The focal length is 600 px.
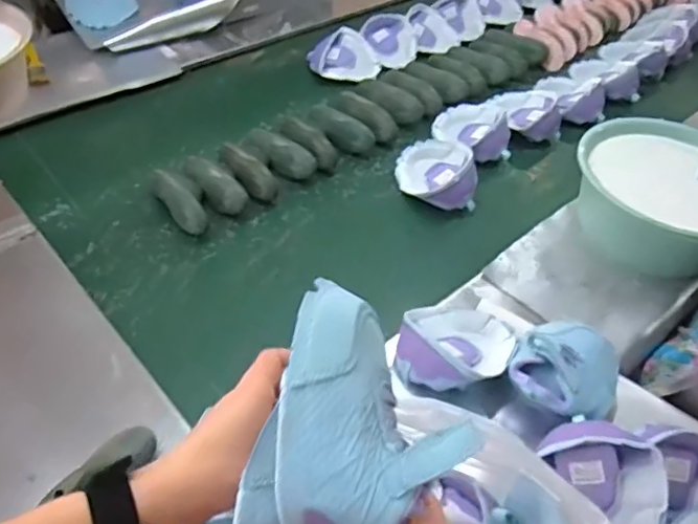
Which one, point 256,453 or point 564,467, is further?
point 564,467

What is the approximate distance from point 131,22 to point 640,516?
51.98 inches

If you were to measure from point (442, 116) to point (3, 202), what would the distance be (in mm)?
828

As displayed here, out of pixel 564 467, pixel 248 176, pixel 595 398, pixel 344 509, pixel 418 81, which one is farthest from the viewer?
pixel 418 81

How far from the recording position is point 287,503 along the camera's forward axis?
28.9 cm

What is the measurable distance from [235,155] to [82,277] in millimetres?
332

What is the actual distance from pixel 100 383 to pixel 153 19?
88.1 cm

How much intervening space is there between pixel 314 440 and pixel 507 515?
1.104 feet

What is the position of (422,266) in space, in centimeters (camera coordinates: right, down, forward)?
(11.8, 0.8, 97.0)

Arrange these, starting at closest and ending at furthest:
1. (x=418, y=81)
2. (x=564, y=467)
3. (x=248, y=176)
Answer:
(x=564, y=467) → (x=248, y=176) → (x=418, y=81)

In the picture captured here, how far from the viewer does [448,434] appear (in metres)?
0.33

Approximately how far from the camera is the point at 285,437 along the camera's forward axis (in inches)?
11.65

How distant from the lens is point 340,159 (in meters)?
1.16

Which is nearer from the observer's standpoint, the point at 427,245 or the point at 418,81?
the point at 427,245

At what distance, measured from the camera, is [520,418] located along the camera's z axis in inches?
30.49

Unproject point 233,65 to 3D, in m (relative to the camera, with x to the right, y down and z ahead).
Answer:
(-0.254, -0.434, 1.334)

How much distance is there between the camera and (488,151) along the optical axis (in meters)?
1.16

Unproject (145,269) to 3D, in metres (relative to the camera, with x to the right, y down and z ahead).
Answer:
(-0.314, 0.012, 0.934)

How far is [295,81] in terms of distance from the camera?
4.388 ft

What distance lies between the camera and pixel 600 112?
1.33 meters

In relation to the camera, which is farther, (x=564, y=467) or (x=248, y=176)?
(x=248, y=176)

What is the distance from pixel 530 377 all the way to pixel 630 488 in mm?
161

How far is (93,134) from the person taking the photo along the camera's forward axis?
115.9cm
